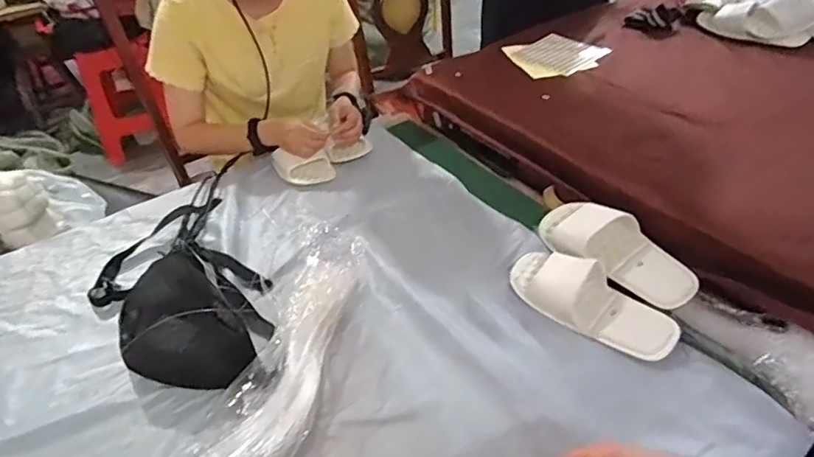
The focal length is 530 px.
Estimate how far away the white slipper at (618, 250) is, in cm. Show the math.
Edges: (549, 211), (697, 292)
Physical size across the line of sight ≈ 24.7 cm
Size in pixels = sqrt((697 - 549)^2 + (292 - 211)^2) = 169 px
Distance from the camera = focal length * physical size / size in pixels = 530 * 24.7 / 169 = 77.5 cm
